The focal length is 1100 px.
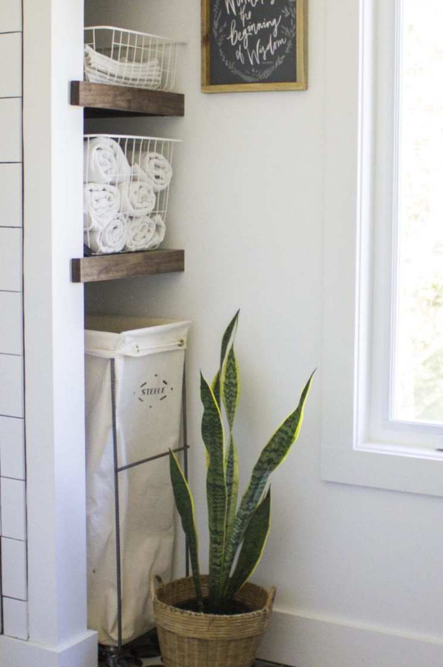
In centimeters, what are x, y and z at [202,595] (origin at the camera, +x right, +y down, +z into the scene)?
(-5, 69, 299)

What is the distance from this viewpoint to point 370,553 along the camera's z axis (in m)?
2.91

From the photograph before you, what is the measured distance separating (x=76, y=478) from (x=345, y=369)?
74 centimetres

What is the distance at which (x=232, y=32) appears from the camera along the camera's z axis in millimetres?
2926

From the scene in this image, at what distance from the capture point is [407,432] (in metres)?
2.89

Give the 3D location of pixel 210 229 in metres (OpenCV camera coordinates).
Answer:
(-0.03, -0.29, 3.04)

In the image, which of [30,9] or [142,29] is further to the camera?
[142,29]

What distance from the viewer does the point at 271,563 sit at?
3.06 m

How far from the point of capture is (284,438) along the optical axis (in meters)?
2.77

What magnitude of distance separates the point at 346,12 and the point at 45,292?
3.41 ft

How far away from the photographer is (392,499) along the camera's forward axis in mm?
2863

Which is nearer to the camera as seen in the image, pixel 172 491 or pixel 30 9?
pixel 30 9

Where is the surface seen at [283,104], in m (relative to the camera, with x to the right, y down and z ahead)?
(0.16, -0.61, 2.89)

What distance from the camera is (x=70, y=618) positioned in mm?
2816

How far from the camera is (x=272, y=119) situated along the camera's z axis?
291 cm

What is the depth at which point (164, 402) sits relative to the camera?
3027mm

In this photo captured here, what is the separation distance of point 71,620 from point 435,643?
91 cm

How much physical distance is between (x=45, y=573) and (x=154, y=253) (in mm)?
864

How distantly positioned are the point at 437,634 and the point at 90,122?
1.70m

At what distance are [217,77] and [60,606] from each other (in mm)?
1430
